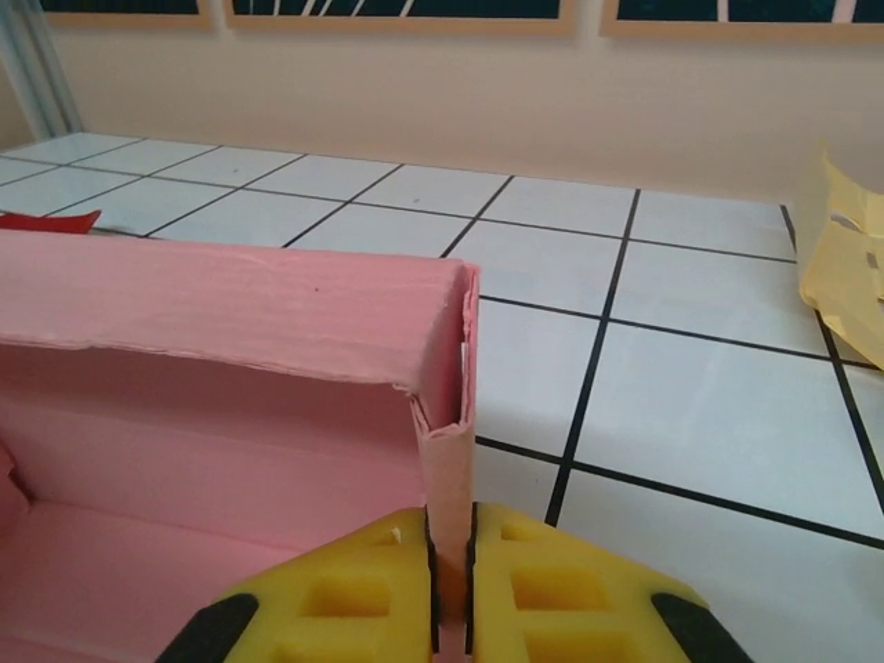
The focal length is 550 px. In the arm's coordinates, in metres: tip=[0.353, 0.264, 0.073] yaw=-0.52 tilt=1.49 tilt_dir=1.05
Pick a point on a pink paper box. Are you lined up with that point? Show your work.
Pink paper box: at (216, 408)
Where the gripper would land if lowered straight down: (453, 538)
Gap right in the image ≈ -0.061 m
Gap up in the image ≈ 0.050 m
Image right, in the arm's axes = (cos(yaw), sin(yaw)) = (cos(-0.52), sin(-0.52)) = (0.868, -0.497)
Image up, in the arm's axes = (-sin(yaw), cos(yaw)) = (0.497, 0.868)
Move = gap right * image right + gap up * image up = -0.061 * (0.868, -0.497) + 0.050 * (0.497, 0.868) = (-0.028, 0.074) m
Goal = tip + move = (0.353, 0.264) + (-0.028, 0.074) = (0.325, 0.338) m
Distance to move = sqrt((-0.028)^2 + 0.074^2) = 0.079 m
Lined up (within 0.02 m)? 0.079 >= 0.02, so no
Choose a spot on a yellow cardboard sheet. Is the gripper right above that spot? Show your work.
Yellow cardboard sheet: at (823, 254)
Where the gripper would land if lowered straight down: (453, 538)
Gap right in the image ≈ 0.196 m
Gap up in the image ≈ 0.200 m
Image right, in the arm's axes = (cos(yaw), sin(yaw)) = (cos(-0.52), sin(-0.52)) = (0.868, -0.497)
Image up, in the arm's axes = (-sin(yaw), cos(yaw)) = (0.497, 0.868)
Move = gap right * image right + gap up * image up = 0.196 * (0.868, -0.497) + 0.200 * (0.497, 0.868) = (0.270, 0.076) m
Goal = tip + move = (0.353, 0.264) + (0.270, 0.076) = (0.623, 0.340) m
Distance to move = sqrt(0.270^2 + 0.076^2) = 0.280 m
Lined up (within 0.02 m)? 0.280 >= 0.02, so no
